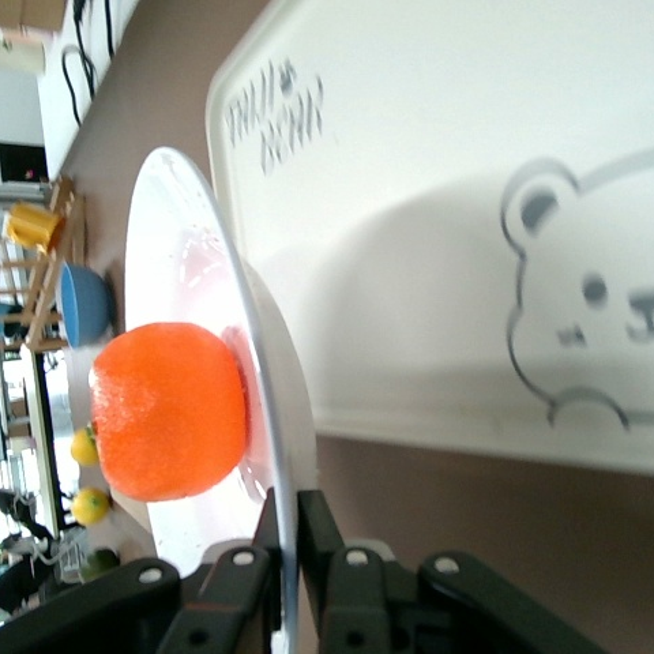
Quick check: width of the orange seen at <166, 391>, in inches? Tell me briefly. 2.3 inches, roughly.
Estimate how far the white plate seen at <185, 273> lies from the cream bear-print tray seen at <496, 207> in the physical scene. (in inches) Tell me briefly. ~5.7 inches
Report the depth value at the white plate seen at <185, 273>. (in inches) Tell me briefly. I'd estimate 10.0 inches.
